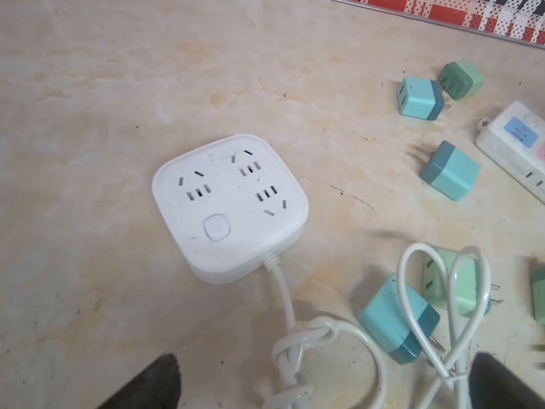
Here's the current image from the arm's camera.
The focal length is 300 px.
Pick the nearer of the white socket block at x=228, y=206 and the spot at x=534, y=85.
The white socket block at x=228, y=206

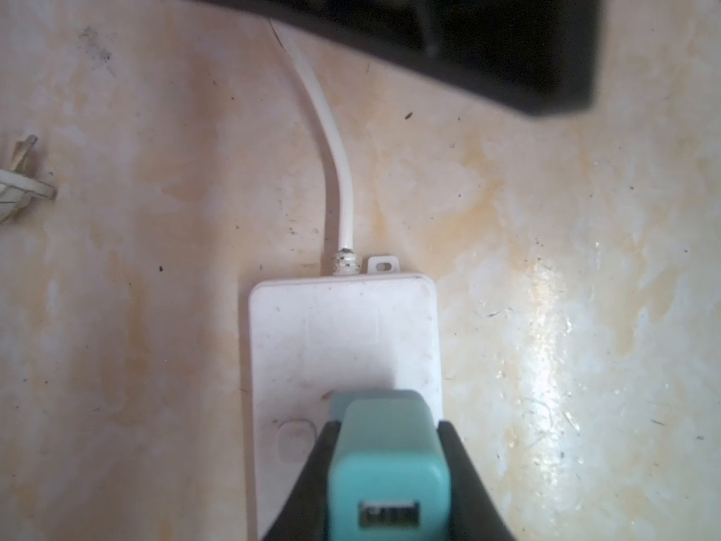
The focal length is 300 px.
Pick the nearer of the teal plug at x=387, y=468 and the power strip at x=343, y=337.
The teal plug

